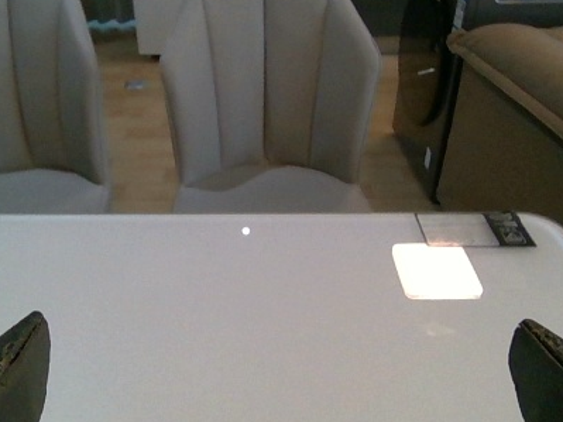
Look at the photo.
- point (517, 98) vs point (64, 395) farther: point (517, 98)
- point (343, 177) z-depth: 1.35 m
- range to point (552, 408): 0.09 m
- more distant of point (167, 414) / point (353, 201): point (353, 201)
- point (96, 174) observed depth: 1.33 m
